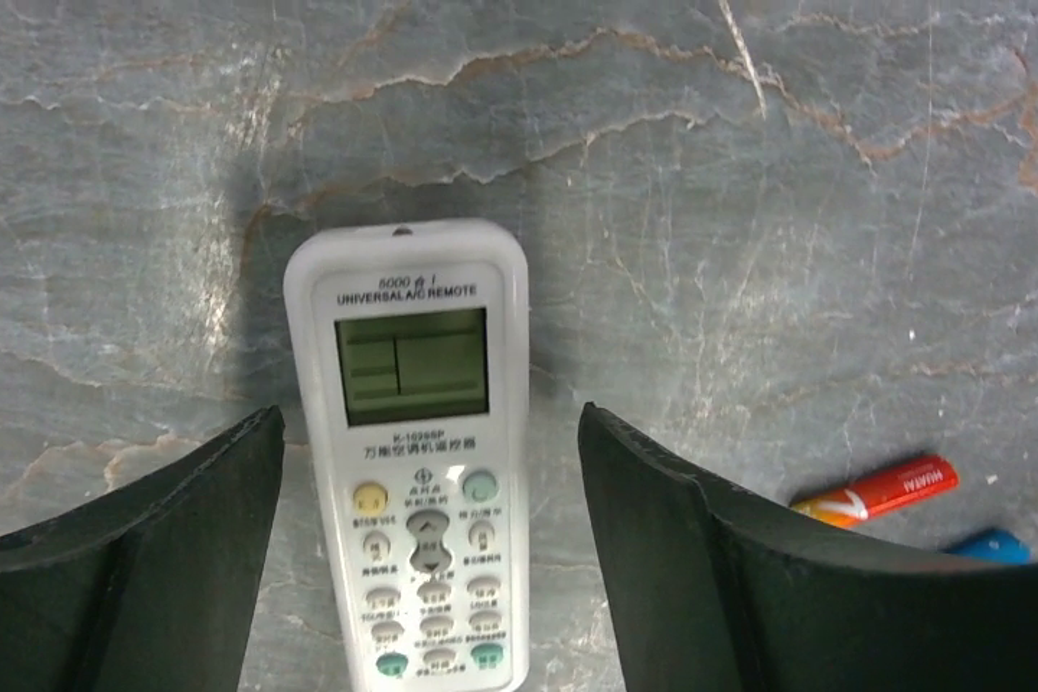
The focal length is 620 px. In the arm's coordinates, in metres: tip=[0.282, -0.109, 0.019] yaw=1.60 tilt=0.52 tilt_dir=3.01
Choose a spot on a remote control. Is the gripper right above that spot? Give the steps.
Remote control: at (405, 294)
Spot straight below the gripper: (430, 427)
Error right in the image ≈ -0.006 m
Error up in the image ≈ 0.037 m
Image right, in the arm's axes = (cos(yaw), sin(yaw)) = (cos(1.60), sin(1.60)) = (-0.029, 1.000)
Image up, in the arm's axes = (-sin(yaw), cos(yaw)) = (-1.000, -0.029)
Move = error right * image right + error up * image up = -0.006 * (-0.029, 1.000) + 0.037 * (-1.000, -0.029) = (-0.037, -0.007) m
Goal = tip + move = (0.282, -0.109) + (-0.037, -0.007) = (0.245, -0.116) m
Distance to move = sqrt((-0.037)^2 + (-0.007)^2) = 0.038 m
Lined up (within 0.02 m)? 0.038 >= 0.02, so no
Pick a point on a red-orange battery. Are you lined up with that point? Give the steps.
Red-orange battery: at (924, 476)
Spot straight below the gripper: (430, 427)
Error right in the image ≈ 0.137 m
Error up in the image ≈ -0.023 m
Image right, in the arm's axes = (cos(yaw), sin(yaw)) = (cos(1.60), sin(1.60)) = (-0.029, 1.000)
Image up, in the arm's axes = (-sin(yaw), cos(yaw)) = (-1.000, -0.029)
Move = error right * image right + error up * image up = 0.137 * (-0.029, 1.000) + (-0.023) * (-1.000, -0.029) = (0.019, 0.138) m
Goal = tip + move = (0.282, -0.109) + (0.019, 0.138) = (0.301, 0.029) m
Distance to move = sqrt(0.019^2 + 0.138^2) = 0.139 m
Lined up (within 0.02 m)? 0.139 >= 0.02, so no
